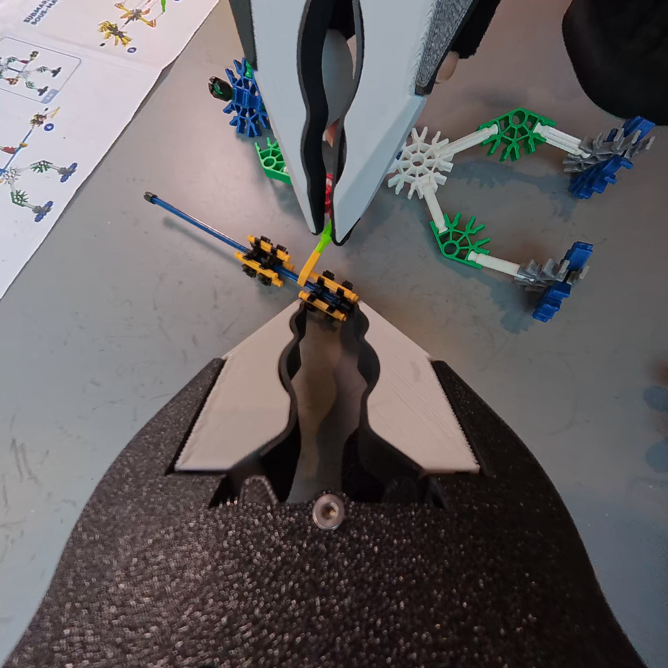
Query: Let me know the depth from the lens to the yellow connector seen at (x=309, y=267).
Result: Roughly 5.4 inches from the viewpoint.
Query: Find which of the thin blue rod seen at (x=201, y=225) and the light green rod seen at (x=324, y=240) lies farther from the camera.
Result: That's the thin blue rod.
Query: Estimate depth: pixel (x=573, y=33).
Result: That's 7.5 inches.
